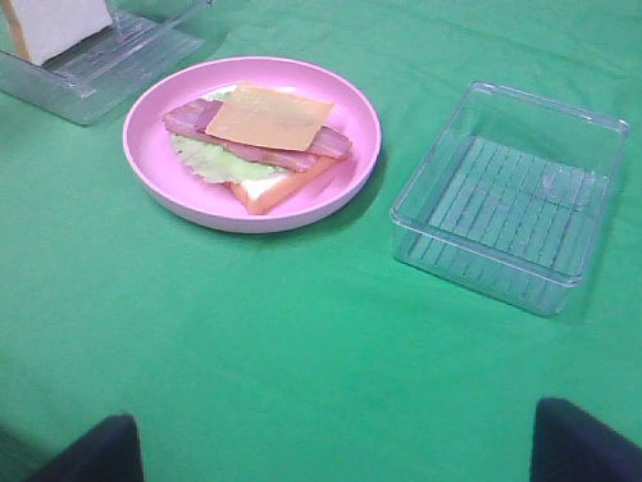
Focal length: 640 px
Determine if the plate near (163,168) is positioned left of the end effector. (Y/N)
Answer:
Y
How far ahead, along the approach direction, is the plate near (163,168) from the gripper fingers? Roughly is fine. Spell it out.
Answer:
sixteen inches
